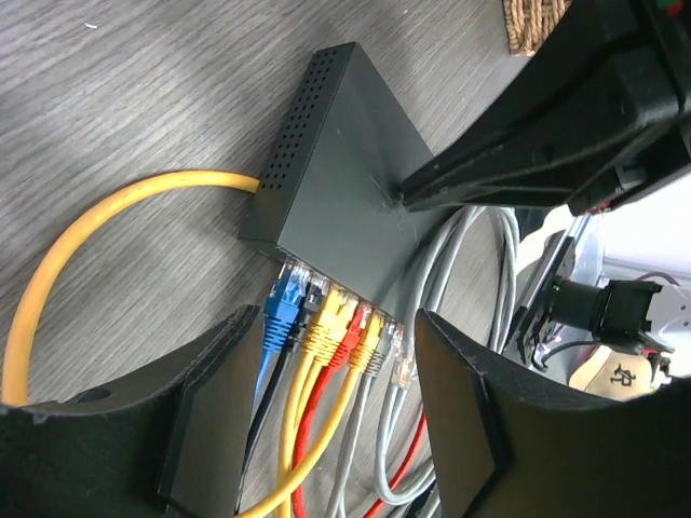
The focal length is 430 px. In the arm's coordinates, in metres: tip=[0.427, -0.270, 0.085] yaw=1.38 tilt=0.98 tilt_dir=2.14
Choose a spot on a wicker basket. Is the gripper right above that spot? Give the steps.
Wicker basket: pixel (534, 22)
Spot straight below the gripper: (229, 275)
Error right in the picture ≈ 0.269 m
Error up in the picture ≈ 0.151 m
Picture right, in the arm's axes = (cos(yaw), sin(yaw)) = (cos(1.38), sin(1.38)) = (0.190, 0.982)
Picture up, in the arm's axes = (-sin(yaw), cos(yaw)) = (-0.982, 0.190)
Move = error right × picture right + error up × picture up = 0.269 × (0.190, 0.982) + 0.151 × (-0.982, 0.190) = (-0.097, 0.293) m
New position = tip + move = (0.427, -0.270) + (-0.097, 0.293) = (0.330, 0.023) m
Distance to move = √((-0.097)² + 0.293²) = 0.309 m
Lined up (within 0.02 m)? 0.309 ≥ 0.02, so no
